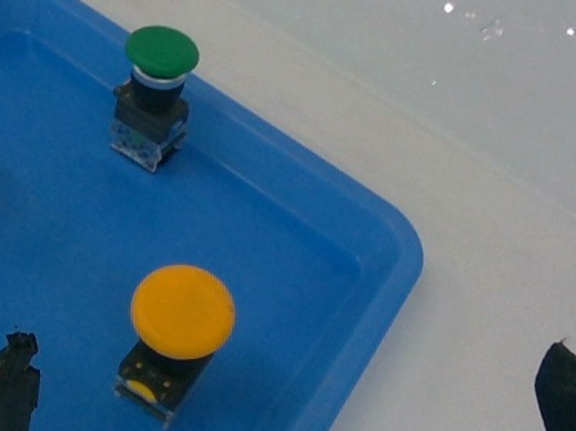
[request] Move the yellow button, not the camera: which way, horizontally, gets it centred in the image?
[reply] Right.
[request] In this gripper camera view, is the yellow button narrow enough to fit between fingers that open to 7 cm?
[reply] Yes.
